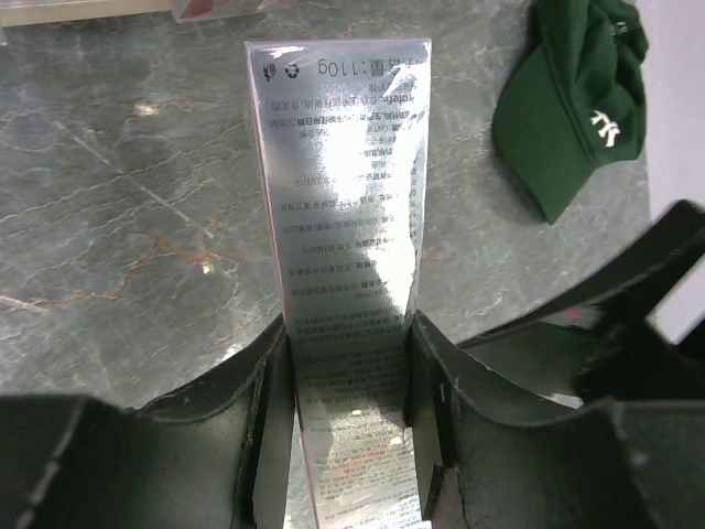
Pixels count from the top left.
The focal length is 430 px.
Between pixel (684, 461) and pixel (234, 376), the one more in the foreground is pixel (684, 461).
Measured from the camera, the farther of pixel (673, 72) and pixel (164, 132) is pixel (673, 72).
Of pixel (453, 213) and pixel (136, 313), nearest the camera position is pixel (136, 313).
